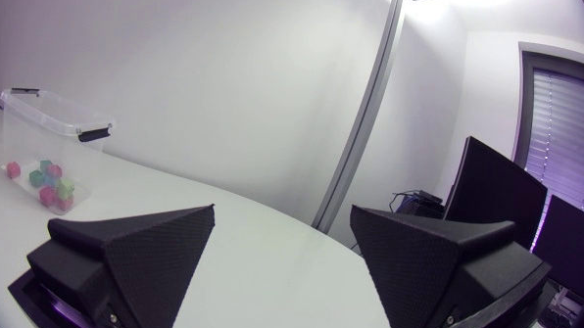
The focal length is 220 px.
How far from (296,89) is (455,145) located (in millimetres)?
1503

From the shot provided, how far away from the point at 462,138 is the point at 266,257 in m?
1.811

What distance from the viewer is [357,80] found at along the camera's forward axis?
3.136 feet

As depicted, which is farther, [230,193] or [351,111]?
[351,111]

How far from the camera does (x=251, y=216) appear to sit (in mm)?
659

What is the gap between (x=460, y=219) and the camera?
0.679 m

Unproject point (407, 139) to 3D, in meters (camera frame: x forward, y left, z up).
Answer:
(1.229, -0.704, 0.143)

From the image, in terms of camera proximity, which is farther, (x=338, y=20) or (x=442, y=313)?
(x=338, y=20)

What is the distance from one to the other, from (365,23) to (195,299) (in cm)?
119.7

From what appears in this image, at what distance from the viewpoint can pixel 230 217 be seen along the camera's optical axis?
0.594m

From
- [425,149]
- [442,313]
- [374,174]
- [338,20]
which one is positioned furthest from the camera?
[425,149]

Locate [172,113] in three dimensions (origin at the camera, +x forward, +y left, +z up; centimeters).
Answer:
(66.8, 40.4, 17.1)

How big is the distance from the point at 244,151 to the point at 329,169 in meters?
0.411

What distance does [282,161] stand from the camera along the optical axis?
35.61 inches

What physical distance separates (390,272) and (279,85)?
818 mm

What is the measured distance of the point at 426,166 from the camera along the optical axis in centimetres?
142.1

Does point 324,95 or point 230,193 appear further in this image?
point 324,95

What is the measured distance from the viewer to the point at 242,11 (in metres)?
0.659

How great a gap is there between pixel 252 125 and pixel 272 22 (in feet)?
1.356

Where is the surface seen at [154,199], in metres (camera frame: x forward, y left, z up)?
(0.492, 0.353, -0.095)

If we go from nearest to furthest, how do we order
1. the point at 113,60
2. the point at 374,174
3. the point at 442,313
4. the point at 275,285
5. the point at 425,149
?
the point at 442,313, the point at 275,285, the point at 113,60, the point at 374,174, the point at 425,149

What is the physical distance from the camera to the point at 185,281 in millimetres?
71

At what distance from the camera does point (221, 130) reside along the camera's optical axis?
0.764 m
